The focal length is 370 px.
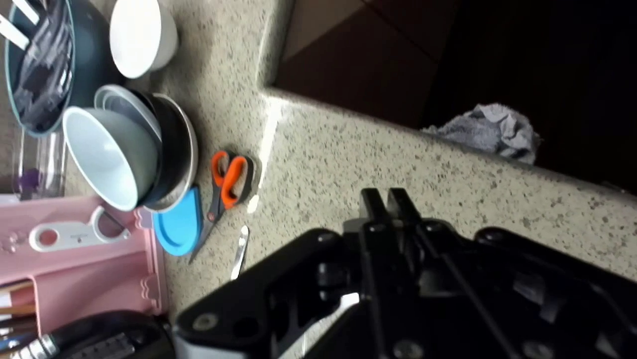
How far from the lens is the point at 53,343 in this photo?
44.0cm

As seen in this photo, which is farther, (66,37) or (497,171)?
(66,37)

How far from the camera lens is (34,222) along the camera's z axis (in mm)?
479

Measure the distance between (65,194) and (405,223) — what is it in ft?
2.876

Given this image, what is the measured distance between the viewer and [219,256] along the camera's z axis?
529 mm

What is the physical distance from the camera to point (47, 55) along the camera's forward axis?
53.6cm

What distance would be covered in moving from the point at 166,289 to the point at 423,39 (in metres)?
0.795

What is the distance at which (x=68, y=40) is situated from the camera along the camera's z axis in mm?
531

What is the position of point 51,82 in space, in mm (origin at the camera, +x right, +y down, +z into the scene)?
(-397, -144, 538)

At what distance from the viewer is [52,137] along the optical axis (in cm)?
78.2

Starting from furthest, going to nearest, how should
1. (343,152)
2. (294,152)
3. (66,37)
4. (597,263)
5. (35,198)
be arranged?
(35,198)
(66,37)
(294,152)
(343,152)
(597,263)

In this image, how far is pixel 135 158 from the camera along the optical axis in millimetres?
457

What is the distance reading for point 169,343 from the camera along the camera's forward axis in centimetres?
7.7

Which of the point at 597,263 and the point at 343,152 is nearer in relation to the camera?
the point at 597,263

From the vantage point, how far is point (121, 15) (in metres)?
0.523

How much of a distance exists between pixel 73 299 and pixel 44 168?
44.5 centimetres

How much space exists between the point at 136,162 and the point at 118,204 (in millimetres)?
104

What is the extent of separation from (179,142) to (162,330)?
0.305 m

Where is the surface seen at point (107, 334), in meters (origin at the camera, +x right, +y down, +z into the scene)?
(-0.283, 0.204, 0.484)

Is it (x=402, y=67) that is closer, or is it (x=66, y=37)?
(x=66, y=37)

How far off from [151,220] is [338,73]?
15.61 inches

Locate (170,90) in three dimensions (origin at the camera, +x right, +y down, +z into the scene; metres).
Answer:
(-0.233, -0.140, 0.569)

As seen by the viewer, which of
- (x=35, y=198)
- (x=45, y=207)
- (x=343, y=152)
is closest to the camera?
(x=343, y=152)
